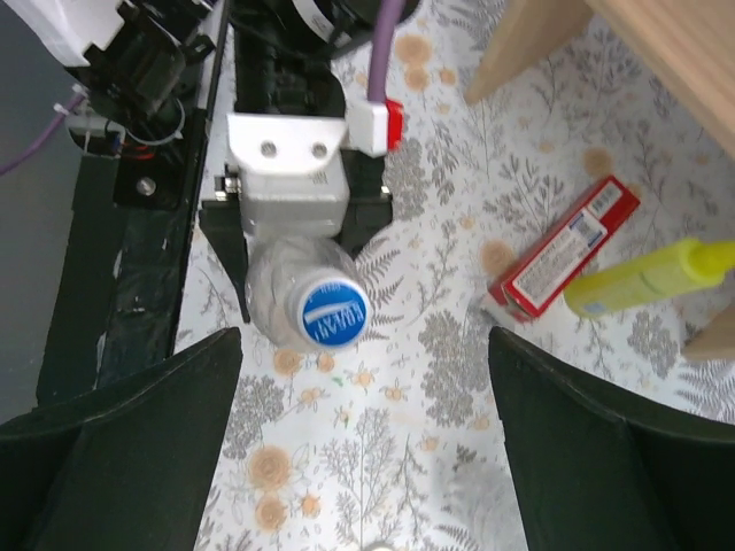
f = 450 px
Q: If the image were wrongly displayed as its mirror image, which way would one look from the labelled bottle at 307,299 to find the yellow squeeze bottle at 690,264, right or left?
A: left
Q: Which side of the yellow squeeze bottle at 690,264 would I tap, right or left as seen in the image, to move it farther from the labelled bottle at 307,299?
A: left
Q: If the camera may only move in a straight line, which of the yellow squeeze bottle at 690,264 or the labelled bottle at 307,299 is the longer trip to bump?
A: the yellow squeeze bottle
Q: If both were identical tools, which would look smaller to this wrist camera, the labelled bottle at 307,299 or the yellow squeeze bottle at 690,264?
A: the yellow squeeze bottle
